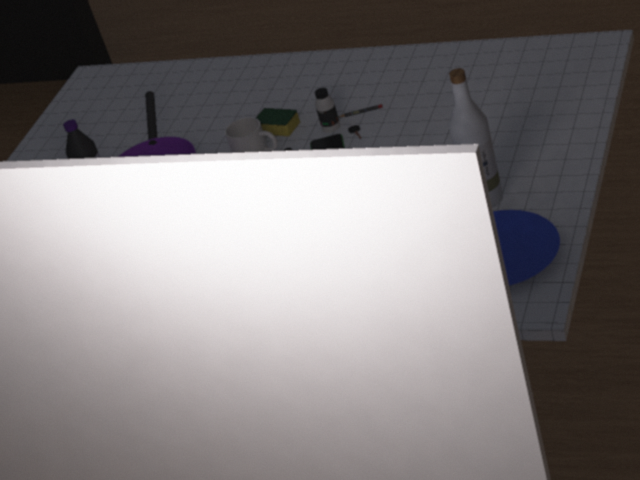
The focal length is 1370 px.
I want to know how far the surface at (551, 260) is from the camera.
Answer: Roughly 8.3 ft from the viewpoint.
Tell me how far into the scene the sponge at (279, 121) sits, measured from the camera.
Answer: 10.2 ft or so.
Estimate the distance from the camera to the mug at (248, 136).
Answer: Roughly 9.9 ft from the viewpoint.
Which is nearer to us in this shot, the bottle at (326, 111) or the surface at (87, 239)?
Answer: The surface at (87, 239), it seems.
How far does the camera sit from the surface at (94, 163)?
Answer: 6.8 ft from the camera.
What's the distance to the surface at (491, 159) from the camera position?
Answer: Looks like 8.8 ft.
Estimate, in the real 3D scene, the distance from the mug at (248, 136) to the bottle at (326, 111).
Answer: Best guess: 0.6 ft.
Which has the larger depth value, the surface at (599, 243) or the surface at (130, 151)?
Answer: The surface at (599, 243) is further away.
